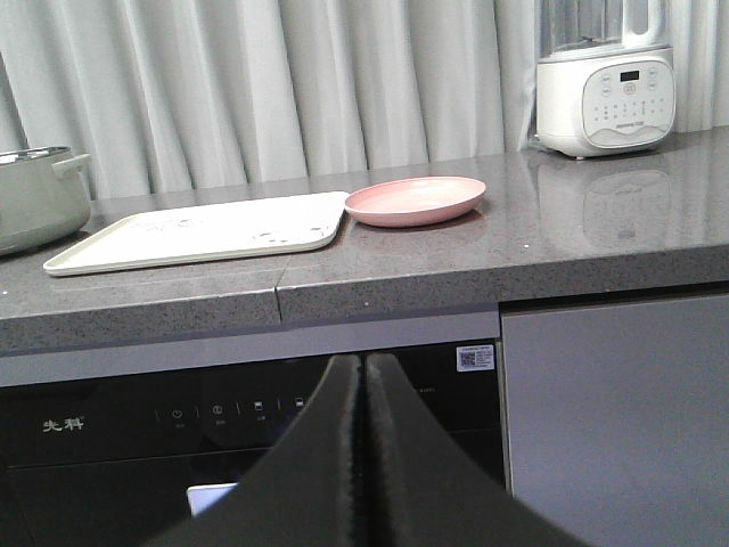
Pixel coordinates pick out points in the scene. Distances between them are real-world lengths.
line length pixel (79, 366) to pixel (516, 148) ... 0.890 m.
distance from camera to pixel (395, 63) ... 1.113 m.
pixel (79, 366) camera distance ... 0.637 m.
camera-to-pixel (490, 103) distance ... 1.132 m.
closest between pixel (152, 324) and pixel (516, 148) ... Pixel (152, 324).
pixel (615, 482) distance to camera ... 0.657 m.
distance from camera to pixel (232, 425) ... 0.657 m.
